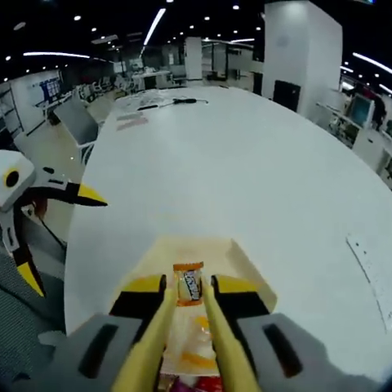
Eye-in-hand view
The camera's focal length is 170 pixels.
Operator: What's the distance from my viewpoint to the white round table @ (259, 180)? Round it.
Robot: 0.41 meters
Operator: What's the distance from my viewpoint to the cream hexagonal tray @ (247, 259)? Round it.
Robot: 0.23 meters
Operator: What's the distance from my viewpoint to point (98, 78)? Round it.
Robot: 4.51 meters
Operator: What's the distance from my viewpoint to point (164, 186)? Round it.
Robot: 0.39 meters
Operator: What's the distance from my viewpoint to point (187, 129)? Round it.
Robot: 0.62 meters
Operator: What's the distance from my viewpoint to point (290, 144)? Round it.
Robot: 0.56 meters
